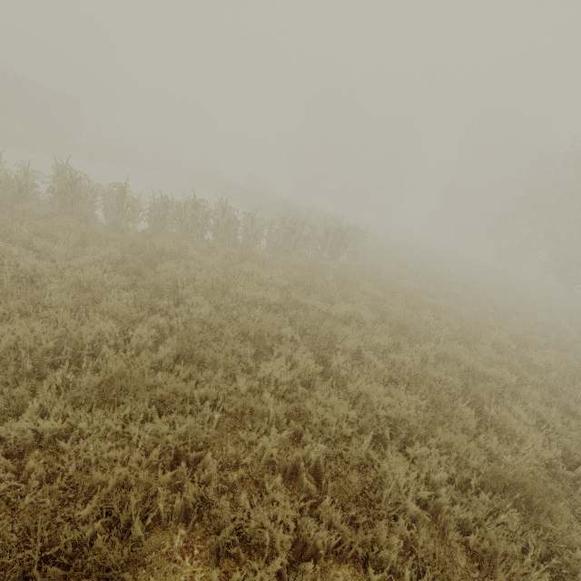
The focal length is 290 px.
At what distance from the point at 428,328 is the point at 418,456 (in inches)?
177

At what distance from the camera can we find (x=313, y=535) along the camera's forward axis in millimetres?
2625

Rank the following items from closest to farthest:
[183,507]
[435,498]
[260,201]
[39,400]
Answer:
[183,507], [39,400], [435,498], [260,201]

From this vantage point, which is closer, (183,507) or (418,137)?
(183,507)

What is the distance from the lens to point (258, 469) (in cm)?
323

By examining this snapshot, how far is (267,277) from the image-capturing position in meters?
8.27

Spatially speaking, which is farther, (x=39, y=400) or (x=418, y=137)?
(x=418, y=137)

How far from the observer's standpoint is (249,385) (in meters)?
4.32

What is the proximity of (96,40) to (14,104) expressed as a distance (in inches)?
1057

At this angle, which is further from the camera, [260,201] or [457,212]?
[457,212]

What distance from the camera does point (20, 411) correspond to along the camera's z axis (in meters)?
3.05

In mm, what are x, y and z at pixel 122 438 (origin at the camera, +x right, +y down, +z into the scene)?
(-1905, 1680, 3287)

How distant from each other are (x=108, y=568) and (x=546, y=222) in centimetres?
2873

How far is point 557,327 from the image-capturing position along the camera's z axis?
1231 centimetres

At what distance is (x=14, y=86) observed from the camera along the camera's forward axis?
24672 mm

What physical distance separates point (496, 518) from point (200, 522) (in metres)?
3.20

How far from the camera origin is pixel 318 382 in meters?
4.47

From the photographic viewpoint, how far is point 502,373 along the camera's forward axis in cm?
632

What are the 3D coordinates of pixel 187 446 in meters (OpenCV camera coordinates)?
(-1.07, 1.62, 3.03)

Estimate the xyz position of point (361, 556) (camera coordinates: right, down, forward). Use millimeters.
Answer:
(657, 2448, 2678)

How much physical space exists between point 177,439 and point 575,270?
2712 cm

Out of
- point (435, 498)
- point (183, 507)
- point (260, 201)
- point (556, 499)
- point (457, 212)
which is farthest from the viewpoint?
point (457, 212)
